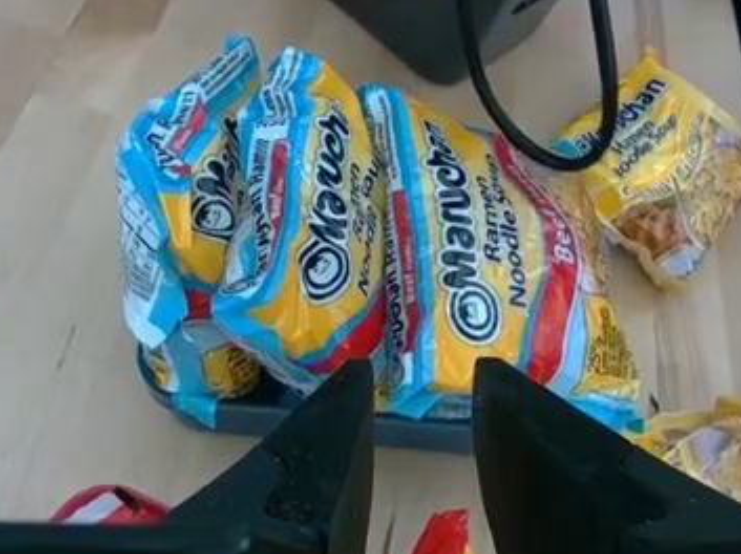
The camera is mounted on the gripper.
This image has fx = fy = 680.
If someone accidentally deleted half the image and the part of the dark grey tray near (250, 414) survived, which half went, left or right? Answer: right
If you had to point to where the yellow Maruchan packet near (674, 177) is, would you point left or right of centre? Answer: right
